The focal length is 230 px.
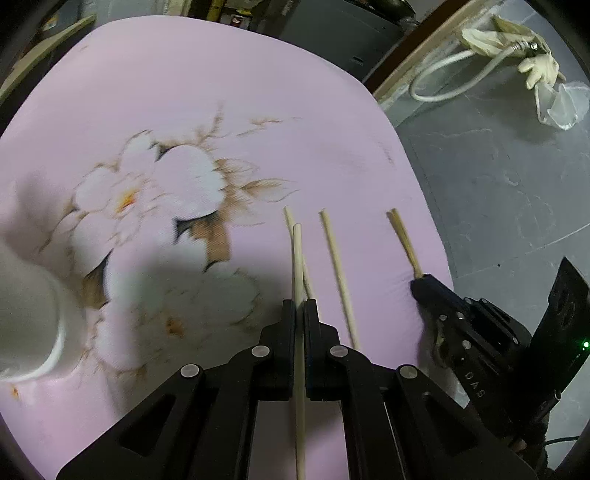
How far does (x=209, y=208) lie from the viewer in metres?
0.133

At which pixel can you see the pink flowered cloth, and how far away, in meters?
[258,110], 0.174 meters

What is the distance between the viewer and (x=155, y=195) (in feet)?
0.391

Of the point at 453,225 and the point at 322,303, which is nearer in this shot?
the point at 322,303

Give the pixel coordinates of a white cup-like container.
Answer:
(29,318)

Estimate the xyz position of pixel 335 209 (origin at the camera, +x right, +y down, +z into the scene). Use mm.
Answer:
(30, -31, 175)

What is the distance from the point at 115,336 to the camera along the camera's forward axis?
0.086m

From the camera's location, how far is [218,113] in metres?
0.155

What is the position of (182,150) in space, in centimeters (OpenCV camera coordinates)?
(-8.0, -7.0, 13.4)

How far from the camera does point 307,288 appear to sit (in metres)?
0.146

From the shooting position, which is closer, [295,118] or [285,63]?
[295,118]

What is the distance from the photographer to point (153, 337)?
97 millimetres

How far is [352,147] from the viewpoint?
0.212m

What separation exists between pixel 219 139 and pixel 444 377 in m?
0.306

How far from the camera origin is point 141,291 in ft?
0.333

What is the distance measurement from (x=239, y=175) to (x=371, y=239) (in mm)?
115

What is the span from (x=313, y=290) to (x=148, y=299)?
10.2 cm

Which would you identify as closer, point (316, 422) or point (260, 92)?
point (316, 422)
